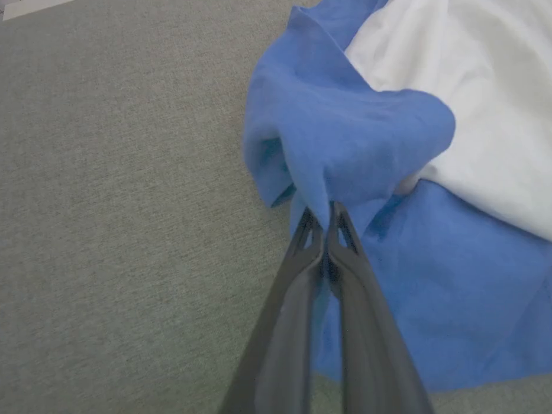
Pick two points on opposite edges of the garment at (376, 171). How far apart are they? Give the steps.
Physical size ≈ 23.7 cm
Opposite edges: (285, 30), (511, 378)
Apparent size = √((511 - 285)² + (378 - 30)²) = 415 px
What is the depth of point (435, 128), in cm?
12.8
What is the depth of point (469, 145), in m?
0.167
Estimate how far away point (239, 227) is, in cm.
15.0
